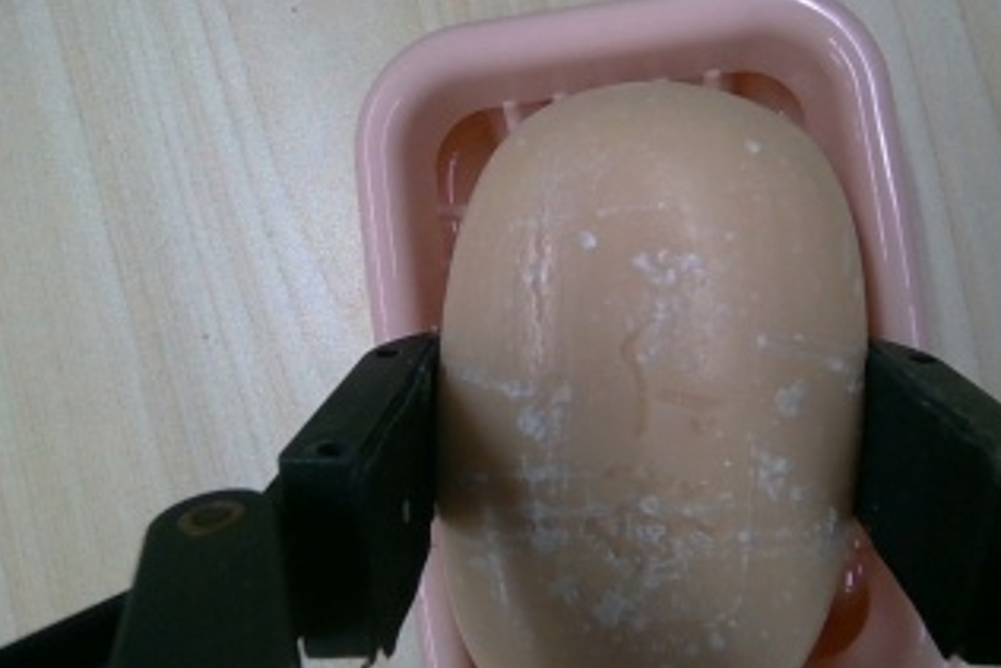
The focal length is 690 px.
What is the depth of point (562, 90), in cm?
11.3
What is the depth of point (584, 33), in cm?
10.9
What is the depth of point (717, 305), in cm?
7.1
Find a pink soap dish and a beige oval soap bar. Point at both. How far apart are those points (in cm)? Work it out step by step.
Pink soap dish: at (761, 39), depth ~ 10.8 cm
Beige oval soap bar: at (654, 324), depth ~ 7.1 cm
Gap in the image plane ~ 5.0 cm
Depth gap = 10.8 - 7.1 = 3.7 cm
Straight-line distance = sqrt(gap in the image plane**2 + depth gap**2) = sqrt(5.0**2 + 3.7**2) = 6.2 cm
